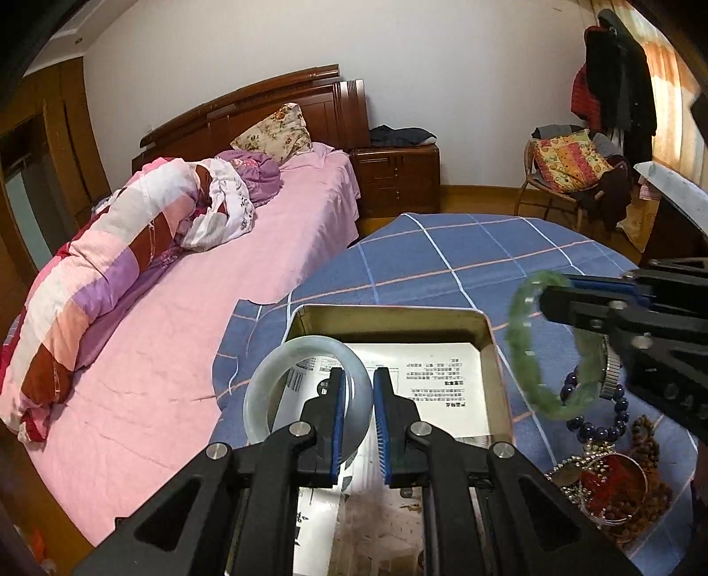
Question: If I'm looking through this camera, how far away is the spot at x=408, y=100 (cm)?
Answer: 145.6 cm from the camera.

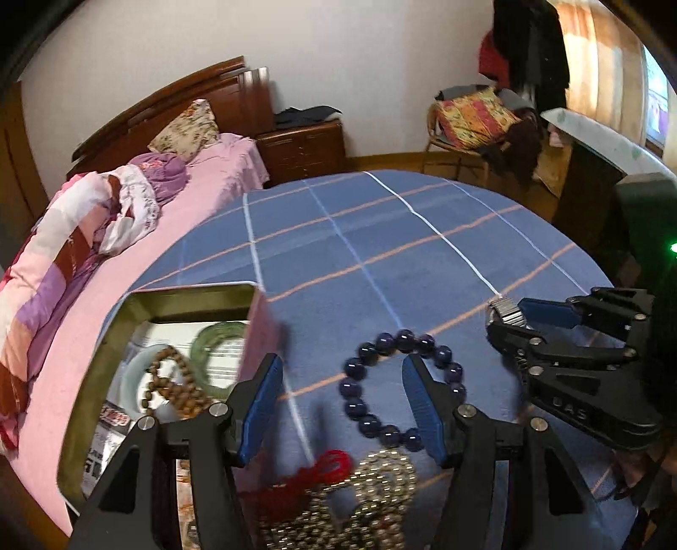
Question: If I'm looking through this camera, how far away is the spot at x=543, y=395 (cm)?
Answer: 8.4 cm from the camera.

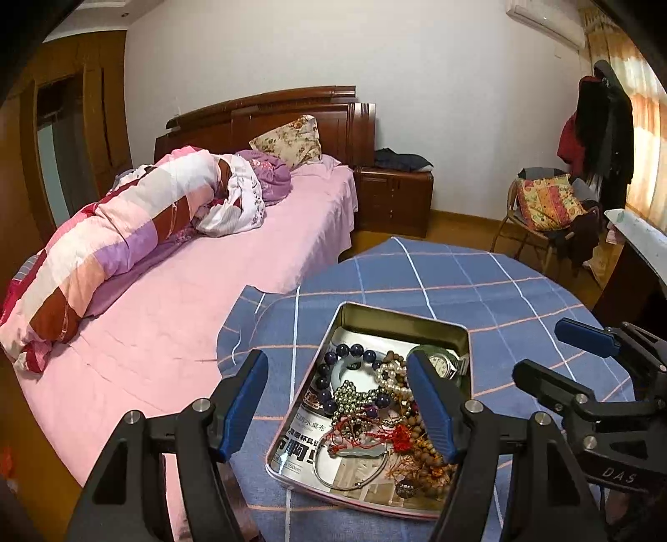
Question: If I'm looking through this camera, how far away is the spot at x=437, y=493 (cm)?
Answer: 15.0 cm from the camera.

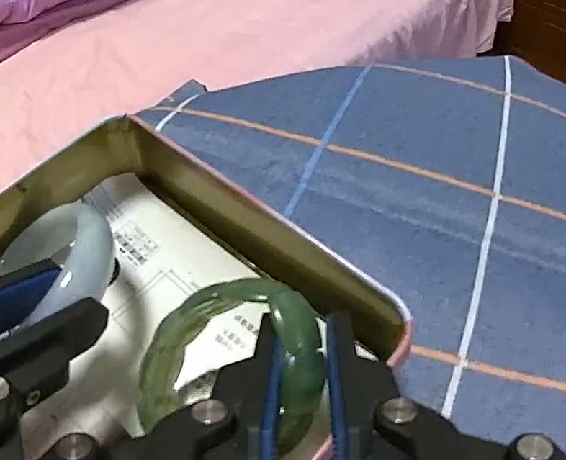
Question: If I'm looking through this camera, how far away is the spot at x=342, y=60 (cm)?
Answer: 60.7 cm from the camera.

